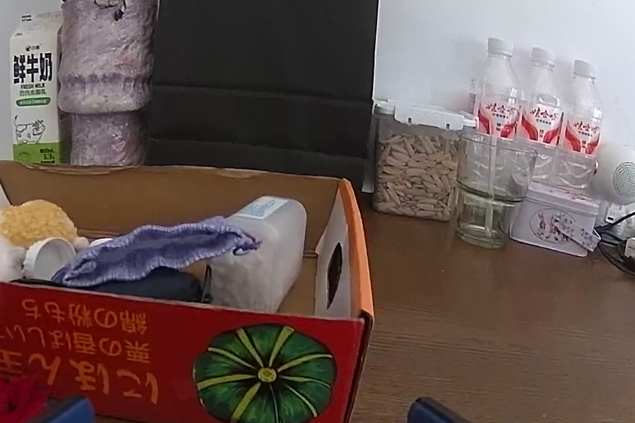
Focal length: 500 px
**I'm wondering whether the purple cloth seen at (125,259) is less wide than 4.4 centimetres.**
Yes.

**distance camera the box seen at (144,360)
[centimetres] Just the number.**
20.9

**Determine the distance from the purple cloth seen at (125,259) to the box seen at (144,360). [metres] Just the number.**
0.052

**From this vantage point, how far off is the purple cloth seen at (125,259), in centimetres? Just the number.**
23.2

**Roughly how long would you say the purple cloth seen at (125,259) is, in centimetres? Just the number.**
9.3

